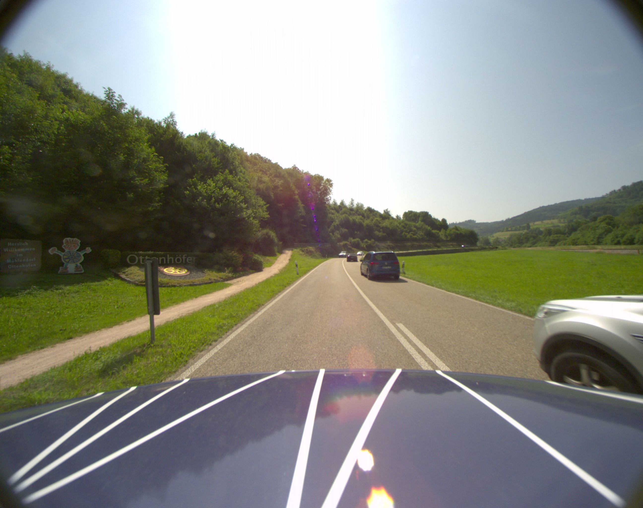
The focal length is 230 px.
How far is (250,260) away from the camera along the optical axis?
20.1m

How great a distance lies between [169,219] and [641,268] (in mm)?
41882

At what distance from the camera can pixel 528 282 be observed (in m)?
14.1

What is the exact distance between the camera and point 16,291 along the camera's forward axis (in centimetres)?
819

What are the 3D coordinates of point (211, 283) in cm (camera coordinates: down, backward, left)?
(159, -1343, 660)

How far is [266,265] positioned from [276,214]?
86.9 ft

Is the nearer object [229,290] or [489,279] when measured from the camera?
[229,290]

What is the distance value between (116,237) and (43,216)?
8.58 m

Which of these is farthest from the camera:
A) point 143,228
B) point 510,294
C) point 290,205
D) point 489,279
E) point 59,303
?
point 290,205

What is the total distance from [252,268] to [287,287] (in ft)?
31.2

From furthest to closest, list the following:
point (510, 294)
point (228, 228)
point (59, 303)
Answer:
point (228, 228)
point (510, 294)
point (59, 303)

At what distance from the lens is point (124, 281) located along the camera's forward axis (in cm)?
1137

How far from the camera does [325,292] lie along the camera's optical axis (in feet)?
31.8

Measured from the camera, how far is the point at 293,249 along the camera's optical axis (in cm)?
4455

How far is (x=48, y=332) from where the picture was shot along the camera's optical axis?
5.37m

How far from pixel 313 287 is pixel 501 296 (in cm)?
807

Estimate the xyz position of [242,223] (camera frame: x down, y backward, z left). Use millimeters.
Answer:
(-2992, -20618, 7307)

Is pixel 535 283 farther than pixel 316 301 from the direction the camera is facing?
Yes

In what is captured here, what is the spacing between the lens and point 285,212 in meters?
57.5

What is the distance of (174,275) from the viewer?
43.7 ft

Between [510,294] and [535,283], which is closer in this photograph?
[510,294]

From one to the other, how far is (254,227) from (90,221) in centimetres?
1228

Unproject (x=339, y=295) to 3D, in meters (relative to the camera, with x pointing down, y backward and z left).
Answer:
(1.56, -9.01, -0.68)
